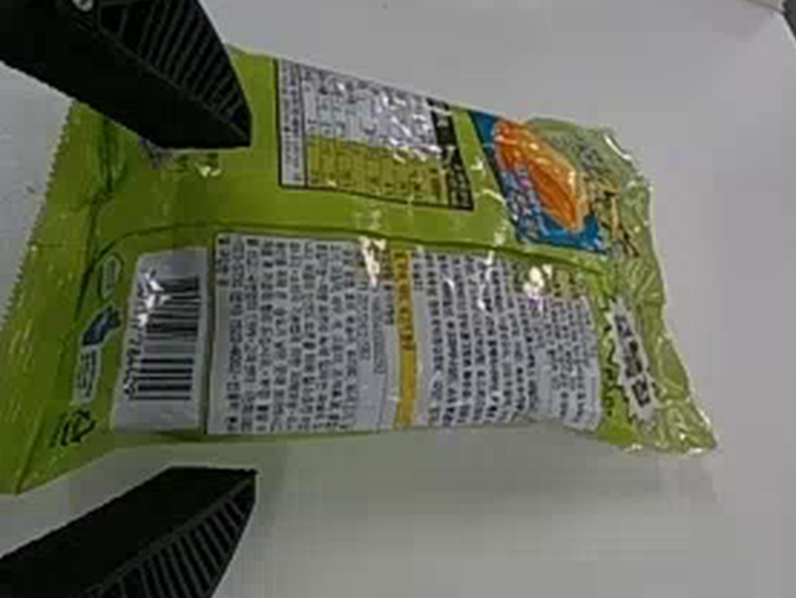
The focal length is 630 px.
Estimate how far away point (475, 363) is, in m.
0.191
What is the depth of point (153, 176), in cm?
17.9
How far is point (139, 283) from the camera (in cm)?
16.7
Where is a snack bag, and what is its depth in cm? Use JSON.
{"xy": [372, 274], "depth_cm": 18.5}
